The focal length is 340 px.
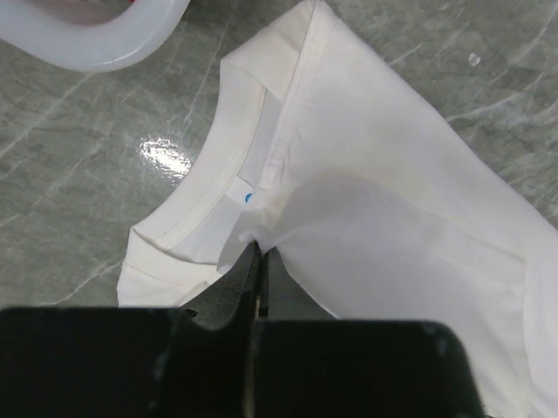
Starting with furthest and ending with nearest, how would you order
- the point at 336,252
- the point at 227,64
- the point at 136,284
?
1. the point at 136,284
2. the point at 336,252
3. the point at 227,64

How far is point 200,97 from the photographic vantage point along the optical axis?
0.215m

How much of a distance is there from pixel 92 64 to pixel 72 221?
0.167 meters

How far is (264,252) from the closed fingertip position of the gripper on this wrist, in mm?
16

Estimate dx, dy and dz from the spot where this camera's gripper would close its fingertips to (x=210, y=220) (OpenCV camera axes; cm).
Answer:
(-4.1, -1.1, 9.1)

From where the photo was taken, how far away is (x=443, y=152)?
0.711 feet

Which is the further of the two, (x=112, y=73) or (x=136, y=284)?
(x=136, y=284)

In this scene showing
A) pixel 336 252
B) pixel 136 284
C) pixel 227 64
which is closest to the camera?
pixel 227 64

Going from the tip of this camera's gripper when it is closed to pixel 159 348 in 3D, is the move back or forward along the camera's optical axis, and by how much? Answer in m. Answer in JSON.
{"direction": "back", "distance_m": 0.116}

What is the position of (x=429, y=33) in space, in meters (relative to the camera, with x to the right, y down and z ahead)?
(0.090, -0.105, 0.200)

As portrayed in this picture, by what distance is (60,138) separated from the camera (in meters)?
0.226

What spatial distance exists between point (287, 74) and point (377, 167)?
8.2 cm

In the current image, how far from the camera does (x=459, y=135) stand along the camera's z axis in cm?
21.7

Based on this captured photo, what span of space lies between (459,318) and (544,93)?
156 mm

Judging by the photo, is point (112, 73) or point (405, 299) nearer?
point (112, 73)

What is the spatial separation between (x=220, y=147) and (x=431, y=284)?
17.2 centimetres

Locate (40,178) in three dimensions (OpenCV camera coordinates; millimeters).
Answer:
(-165, -23, 235)

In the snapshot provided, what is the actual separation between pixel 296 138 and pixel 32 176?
7.28 inches

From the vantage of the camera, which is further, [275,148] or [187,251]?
[187,251]

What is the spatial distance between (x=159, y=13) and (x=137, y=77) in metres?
0.119

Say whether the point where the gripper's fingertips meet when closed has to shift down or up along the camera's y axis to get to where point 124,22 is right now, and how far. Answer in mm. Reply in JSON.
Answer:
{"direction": "up", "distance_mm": 78}

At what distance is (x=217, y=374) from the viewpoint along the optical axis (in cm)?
5.5

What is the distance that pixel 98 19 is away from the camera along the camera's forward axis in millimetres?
114

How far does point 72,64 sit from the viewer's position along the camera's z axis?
0.113 m

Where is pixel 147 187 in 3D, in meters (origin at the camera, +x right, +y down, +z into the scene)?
(-0.090, -0.016, 0.235)

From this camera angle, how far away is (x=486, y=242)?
230 mm

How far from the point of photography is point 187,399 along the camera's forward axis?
43mm
